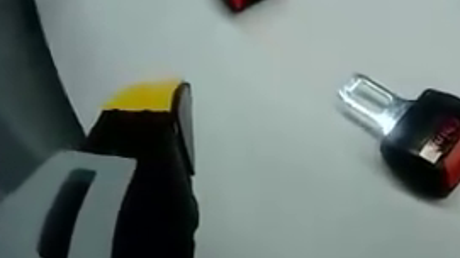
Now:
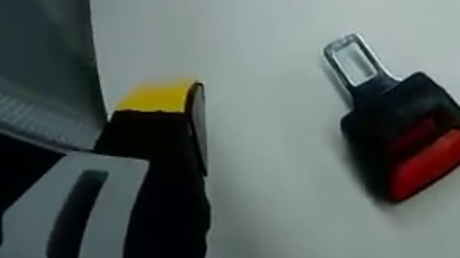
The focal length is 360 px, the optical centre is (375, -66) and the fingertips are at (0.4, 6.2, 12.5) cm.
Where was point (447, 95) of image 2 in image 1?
[457, 98]
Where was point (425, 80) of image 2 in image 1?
[435, 93]
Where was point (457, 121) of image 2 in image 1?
out of view
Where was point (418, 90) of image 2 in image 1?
[434, 101]
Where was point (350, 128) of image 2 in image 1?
[387, 146]
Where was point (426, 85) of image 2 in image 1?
[439, 96]
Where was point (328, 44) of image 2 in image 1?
[339, 88]
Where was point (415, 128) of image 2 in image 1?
[444, 128]
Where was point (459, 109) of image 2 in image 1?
out of view
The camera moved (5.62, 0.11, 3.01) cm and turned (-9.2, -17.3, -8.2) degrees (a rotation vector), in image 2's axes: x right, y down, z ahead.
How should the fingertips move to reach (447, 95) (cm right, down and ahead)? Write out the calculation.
In image 1: (457, 98)
Lens distortion: large, but it has little effect on this depth
With the camera's turn undone = (457, 98) rotated by (9.2, 17.3, 8.2) degrees = (551, 64)
Disparity in x = 551 − 447 = 104 px
Pixels from centre = 551 − 375 = 176 px
Depth = (focal length × move right − pixels from centre × move ahead) ÷ disparity = (360 × 5.62 − 176 × 3.01) ÷ 104 = (2023.2 − 529.76) ÷ 104 = 1493.44 ÷ 104 = 14.4 cm
Right of the camera ≈ 3.1 cm
Down from the camera ≈ 7.0 cm
From the fingertips = (right, down, depth) − fingertips = (3.1, 7.0, 14.4) − (0.4, 6.2, 12.5) = (2.7, 0.8, 1.9) cm
Is that point where the fingertips would close? no
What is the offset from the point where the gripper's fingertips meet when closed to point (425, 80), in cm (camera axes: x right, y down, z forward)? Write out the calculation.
In image 1: (435, 93)
Lens distortion: large, but it has little effect on this depth
With the camera's turn undone = (435, 93) rotated by (9.2, 17.3, 8.2) degrees = (528, 54)
Disparity in x = 528 − 425 = 103 px
Pixels from centre = 528 − 375 = 153 px
Depth = (focal length × move right − pixels from centre × move ahead) ÷ disparity = (360 × 5.62 − 153 × 3.01) ÷ 103 = (2023.2 − 460.53) ÷ 103 = 1562.67 ÷ 103 = 15.2 cm
Right of the camera ≈ 2.2 cm
Down from the camera ≈ 6.5 cm
From the fingertips = (right, down, depth) − fingertips = (2.2, 6.5, 15.2) − (0.4, 6.2, 12.5) = (1.8, 0.3, 2.7) cm
Is that point where the fingertips would close? no
